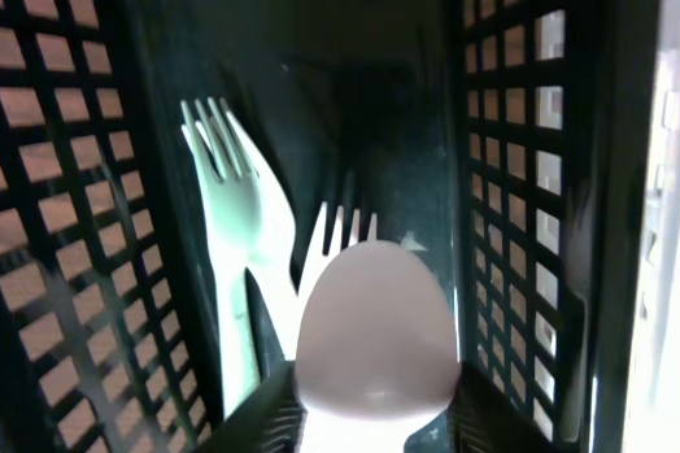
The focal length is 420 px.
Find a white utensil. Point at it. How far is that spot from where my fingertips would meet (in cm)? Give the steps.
Where the fingertips would meet: at (363, 383), depth ≈ 9.5 cm
White utensil: at (376, 365), depth ≈ 9.2 cm
Forward = object depth - fingertip depth = 9.2 - 9.5 = -0.3 cm
Right of the fingertips ≈ 0.3 cm
Down from the fingertips ≈ -0.5 cm
Distance = sqrt(forward^2 + right^2 + down^2) = sqrt((-0.3)^2 + 0.3^2 + (-0.5)^2) = 0.7 cm
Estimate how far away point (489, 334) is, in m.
0.14
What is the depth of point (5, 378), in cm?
8.7
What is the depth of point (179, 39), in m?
0.13
